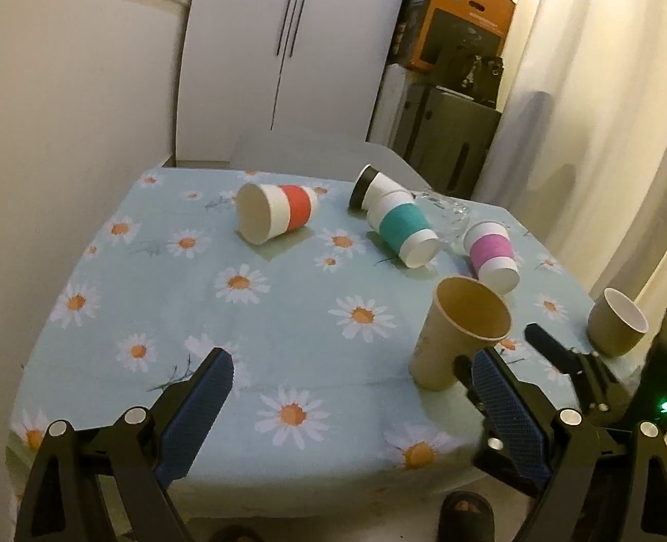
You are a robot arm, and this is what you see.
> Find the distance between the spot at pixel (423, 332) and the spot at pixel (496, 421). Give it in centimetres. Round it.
16 centimetres
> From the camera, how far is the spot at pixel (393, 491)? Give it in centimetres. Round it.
23 centimetres
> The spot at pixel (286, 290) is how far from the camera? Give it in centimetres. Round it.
33 centimetres
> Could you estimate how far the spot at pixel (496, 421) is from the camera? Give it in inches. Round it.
3 inches
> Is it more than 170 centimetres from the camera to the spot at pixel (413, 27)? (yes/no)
no
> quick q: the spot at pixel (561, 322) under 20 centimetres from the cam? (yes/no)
no
